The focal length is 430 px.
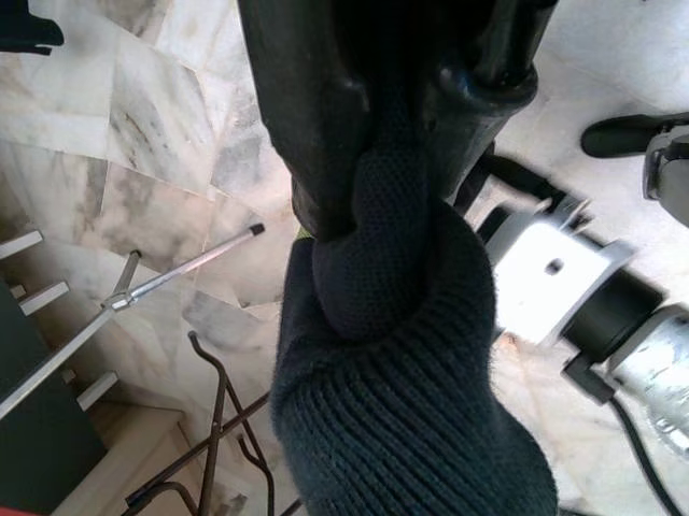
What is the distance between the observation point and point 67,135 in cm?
111.1

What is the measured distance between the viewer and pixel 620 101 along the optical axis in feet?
2.33

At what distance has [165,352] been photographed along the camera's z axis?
4.581 ft

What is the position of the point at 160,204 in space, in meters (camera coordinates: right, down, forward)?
(-0.479, -0.157, 1.117)

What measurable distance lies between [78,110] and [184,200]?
1.122 ft

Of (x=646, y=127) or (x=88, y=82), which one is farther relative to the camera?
(x=88, y=82)

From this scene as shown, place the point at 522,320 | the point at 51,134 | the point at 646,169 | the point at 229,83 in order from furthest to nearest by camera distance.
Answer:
the point at 51,134 > the point at 229,83 > the point at 646,169 > the point at 522,320

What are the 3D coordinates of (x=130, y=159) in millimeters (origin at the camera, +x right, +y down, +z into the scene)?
(-541, -267, 1082)

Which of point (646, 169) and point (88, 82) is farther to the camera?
point (88, 82)

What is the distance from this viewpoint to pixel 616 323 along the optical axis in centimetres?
21.3

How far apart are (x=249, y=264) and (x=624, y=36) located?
0.89 meters

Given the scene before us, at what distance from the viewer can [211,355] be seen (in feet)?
3.96

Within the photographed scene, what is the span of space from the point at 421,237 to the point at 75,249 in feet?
4.90

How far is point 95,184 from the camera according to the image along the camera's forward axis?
1.16 metres

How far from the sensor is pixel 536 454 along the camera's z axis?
6.8cm

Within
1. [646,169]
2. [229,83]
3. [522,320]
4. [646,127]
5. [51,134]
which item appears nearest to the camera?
[522,320]

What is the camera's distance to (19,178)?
4.051 feet

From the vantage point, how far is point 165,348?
1.39 m

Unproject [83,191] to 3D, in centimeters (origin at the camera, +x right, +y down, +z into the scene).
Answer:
(-72.4, -20.3, 118.3)

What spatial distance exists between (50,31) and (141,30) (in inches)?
6.76

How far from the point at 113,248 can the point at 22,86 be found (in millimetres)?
460

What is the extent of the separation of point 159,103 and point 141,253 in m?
0.44

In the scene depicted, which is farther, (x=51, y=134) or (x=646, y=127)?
(x=51, y=134)
